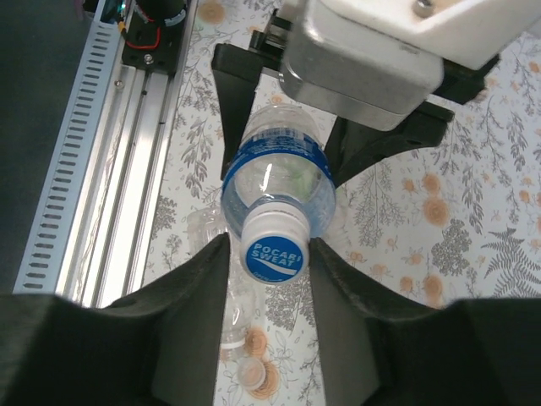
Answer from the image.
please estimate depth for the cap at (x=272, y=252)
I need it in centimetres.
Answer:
13.6 centimetres.
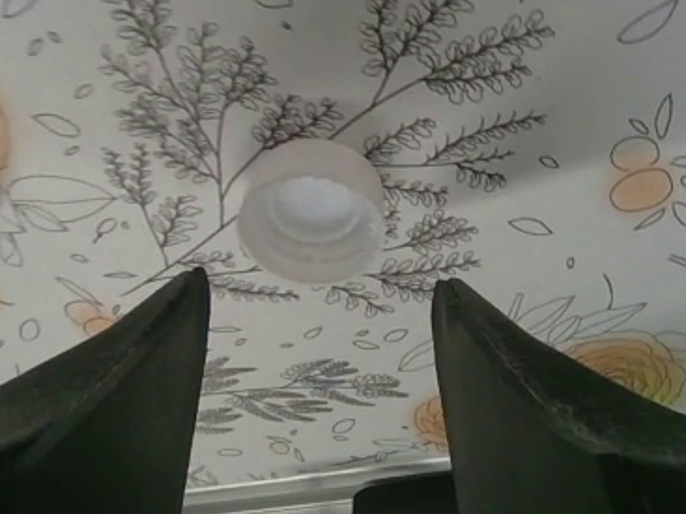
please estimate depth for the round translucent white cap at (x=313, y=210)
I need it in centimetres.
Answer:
16.3 centimetres.
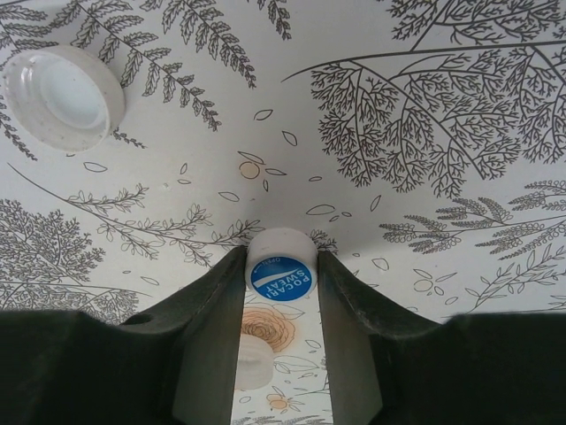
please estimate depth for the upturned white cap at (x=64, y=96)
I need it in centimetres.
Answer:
11.1 centimetres.
